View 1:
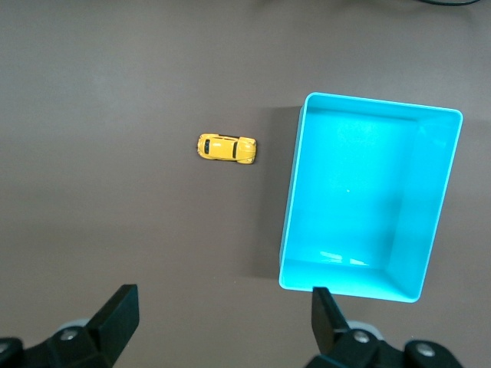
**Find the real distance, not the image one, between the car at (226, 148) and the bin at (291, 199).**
5.8 inches.

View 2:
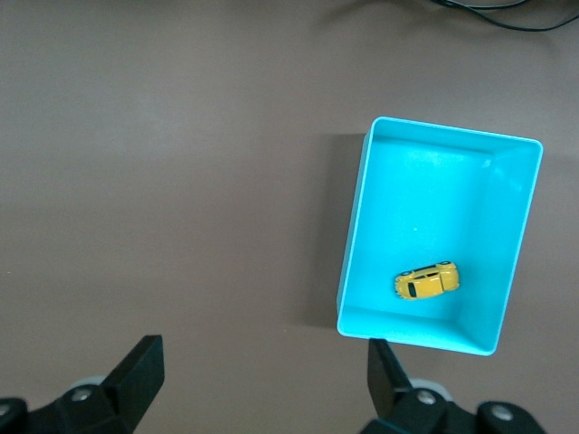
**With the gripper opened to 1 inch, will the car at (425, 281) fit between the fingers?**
No.

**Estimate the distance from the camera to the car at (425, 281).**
22.4 inches.

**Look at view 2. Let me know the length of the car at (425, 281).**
4.1 inches.

